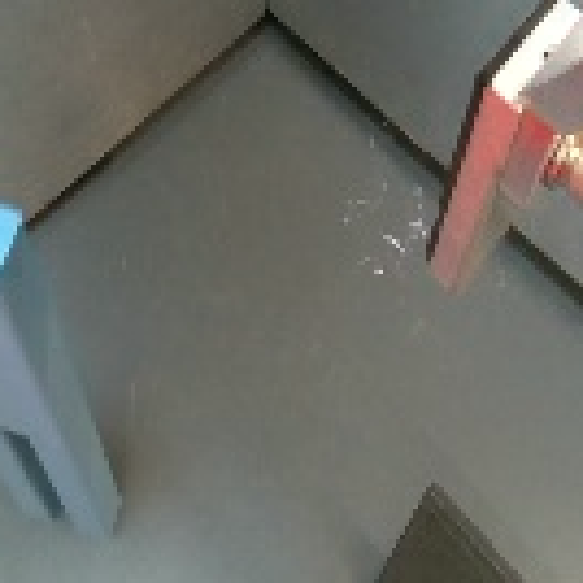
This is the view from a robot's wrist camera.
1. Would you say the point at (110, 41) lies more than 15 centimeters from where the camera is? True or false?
true
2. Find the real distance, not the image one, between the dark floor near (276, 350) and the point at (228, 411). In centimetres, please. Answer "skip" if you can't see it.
3.2 centimeters
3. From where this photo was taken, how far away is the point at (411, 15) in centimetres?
34.9 centimeters
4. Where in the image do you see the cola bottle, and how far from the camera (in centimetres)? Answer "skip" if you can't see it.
skip
